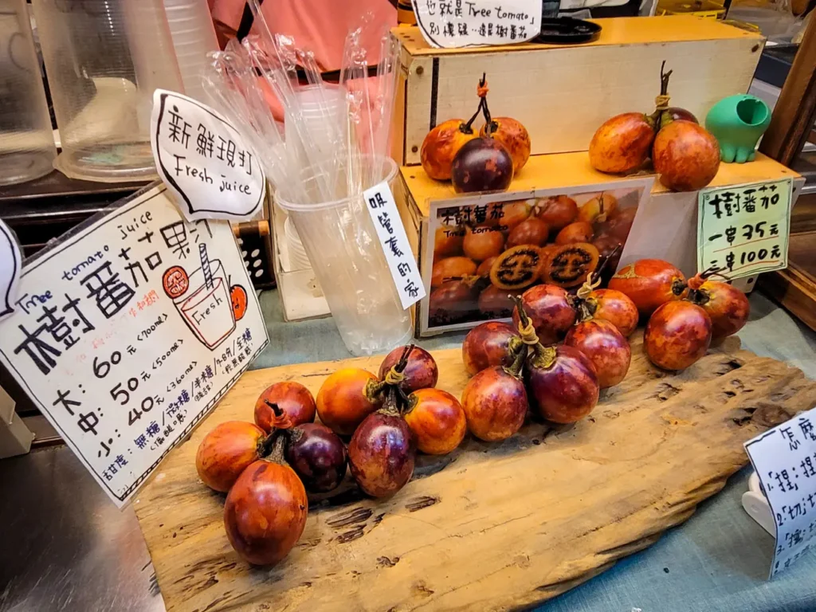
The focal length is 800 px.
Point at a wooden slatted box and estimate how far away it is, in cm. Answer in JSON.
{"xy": [571, 77], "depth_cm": 70.3}
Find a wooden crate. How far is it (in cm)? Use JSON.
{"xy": [570, 174], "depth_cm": 69.8}
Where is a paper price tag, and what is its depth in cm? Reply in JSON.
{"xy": [204, 161], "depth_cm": 56.8}
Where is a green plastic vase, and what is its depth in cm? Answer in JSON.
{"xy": [739, 126], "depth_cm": 72.0}
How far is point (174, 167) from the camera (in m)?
0.55
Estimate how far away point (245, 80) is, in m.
0.62
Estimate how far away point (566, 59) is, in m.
0.69
